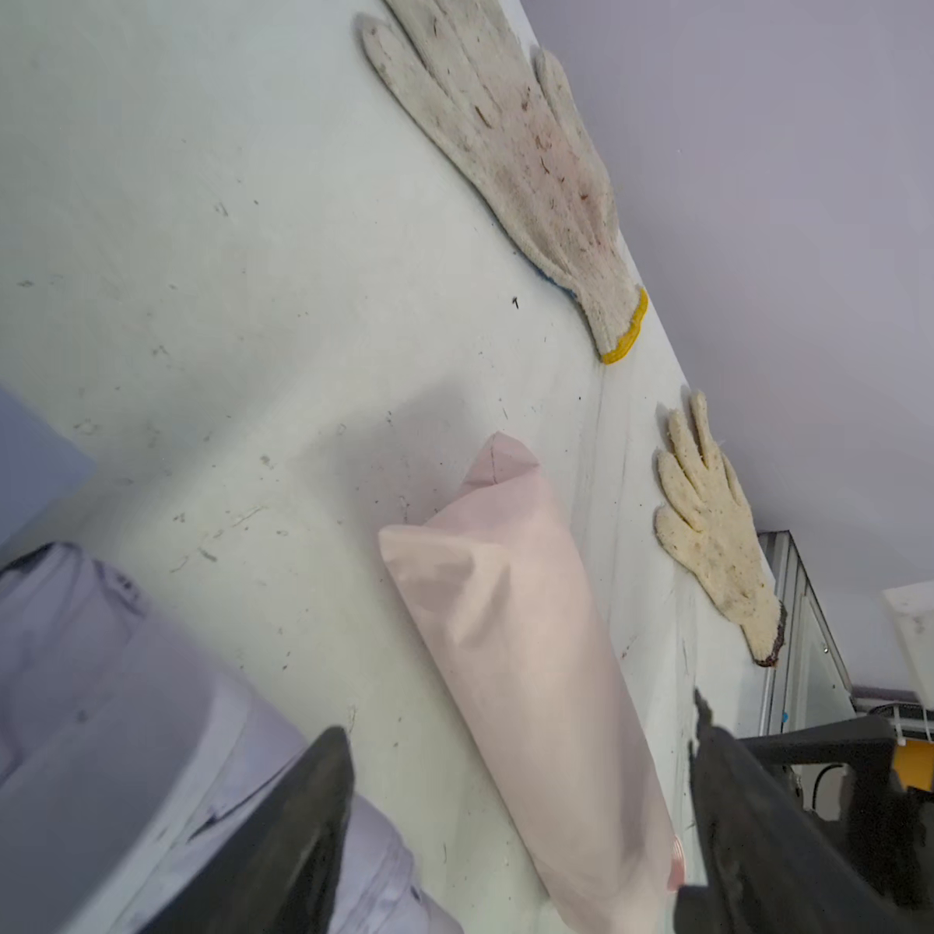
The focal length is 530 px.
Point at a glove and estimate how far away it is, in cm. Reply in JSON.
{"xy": [704, 527], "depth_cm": 37.9}
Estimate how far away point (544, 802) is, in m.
0.189
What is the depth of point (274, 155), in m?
0.175
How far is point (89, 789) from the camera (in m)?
0.085
